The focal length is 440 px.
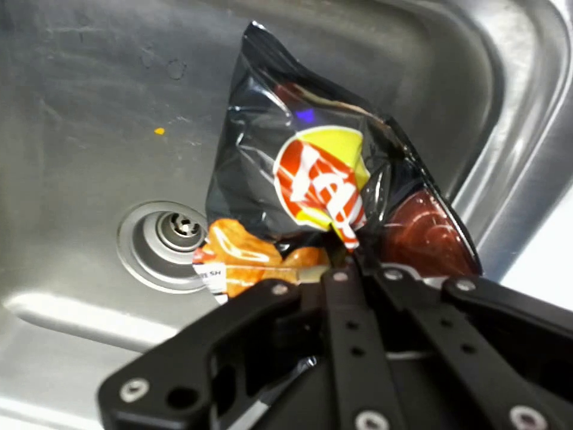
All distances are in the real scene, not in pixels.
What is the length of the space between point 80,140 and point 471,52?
1.067 ft

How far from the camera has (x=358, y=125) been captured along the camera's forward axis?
0.485 ft

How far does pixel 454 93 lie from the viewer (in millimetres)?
252

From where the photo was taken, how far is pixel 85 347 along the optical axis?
47.8 cm

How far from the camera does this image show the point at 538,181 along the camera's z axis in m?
0.236

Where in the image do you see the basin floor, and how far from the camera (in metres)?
(57, 155), 0.395 metres

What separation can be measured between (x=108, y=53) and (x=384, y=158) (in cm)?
28.2

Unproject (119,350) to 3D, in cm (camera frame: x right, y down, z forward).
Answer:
(-19.0, 15.4, 48.6)

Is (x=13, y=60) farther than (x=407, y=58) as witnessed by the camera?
Yes

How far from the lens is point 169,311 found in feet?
1.621

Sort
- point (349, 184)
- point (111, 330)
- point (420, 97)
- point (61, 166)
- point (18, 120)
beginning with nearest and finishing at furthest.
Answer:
1. point (349, 184)
2. point (420, 97)
3. point (18, 120)
4. point (61, 166)
5. point (111, 330)

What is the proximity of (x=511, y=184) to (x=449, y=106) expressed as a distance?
2.23 inches

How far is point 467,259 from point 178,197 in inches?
12.31

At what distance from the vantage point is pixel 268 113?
0.153 m

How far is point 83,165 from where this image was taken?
400 mm

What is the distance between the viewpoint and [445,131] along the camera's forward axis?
0.262 meters

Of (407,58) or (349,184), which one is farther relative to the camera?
(407,58)

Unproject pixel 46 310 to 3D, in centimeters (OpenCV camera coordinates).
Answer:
(-27.3, 10.8, 48.1)

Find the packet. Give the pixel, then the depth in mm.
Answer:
(259,179), 154 mm
